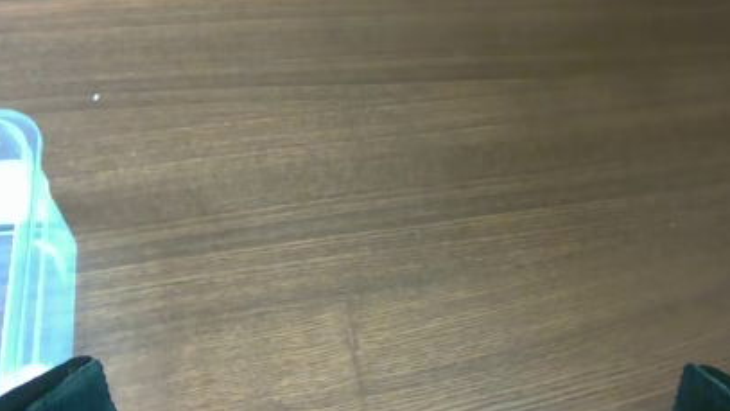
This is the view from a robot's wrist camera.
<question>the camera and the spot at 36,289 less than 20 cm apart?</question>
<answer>no</answer>
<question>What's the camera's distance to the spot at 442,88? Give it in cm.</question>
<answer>approximately 44.6 cm</answer>
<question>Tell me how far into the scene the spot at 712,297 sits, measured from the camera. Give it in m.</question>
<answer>approximately 0.385 m</answer>
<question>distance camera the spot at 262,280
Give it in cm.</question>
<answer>approximately 35.2 cm</answer>
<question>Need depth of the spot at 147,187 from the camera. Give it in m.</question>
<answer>approximately 0.374 m</answer>
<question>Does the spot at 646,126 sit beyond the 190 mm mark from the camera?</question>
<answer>yes</answer>
